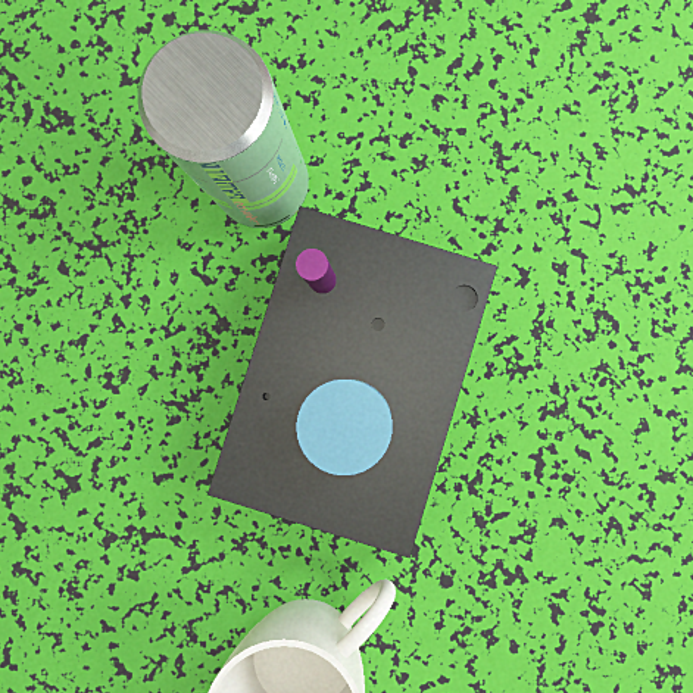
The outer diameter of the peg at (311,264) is 1.7 cm.
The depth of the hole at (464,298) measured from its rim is 0.3 cm.
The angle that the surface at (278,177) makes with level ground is 90 deg.
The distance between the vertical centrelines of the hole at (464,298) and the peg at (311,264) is 8.6 cm.
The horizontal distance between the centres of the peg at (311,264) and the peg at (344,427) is 8.7 cm.
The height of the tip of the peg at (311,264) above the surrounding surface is 4.4 cm.
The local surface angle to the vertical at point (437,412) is 90 deg.
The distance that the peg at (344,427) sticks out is 2.4 cm.
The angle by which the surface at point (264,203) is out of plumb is 0 deg.
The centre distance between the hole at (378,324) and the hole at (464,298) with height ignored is 5.4 cm.
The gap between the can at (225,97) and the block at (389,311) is 1.5 cm.
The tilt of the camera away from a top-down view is 6 deg.
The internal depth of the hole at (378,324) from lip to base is 0.4 cm.
